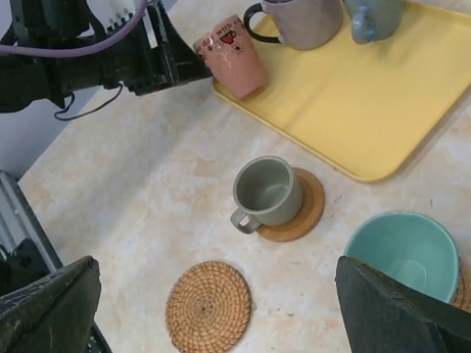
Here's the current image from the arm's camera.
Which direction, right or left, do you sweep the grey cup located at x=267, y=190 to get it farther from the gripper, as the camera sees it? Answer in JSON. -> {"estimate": "right"}
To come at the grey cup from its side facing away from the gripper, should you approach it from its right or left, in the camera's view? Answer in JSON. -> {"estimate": "right"}
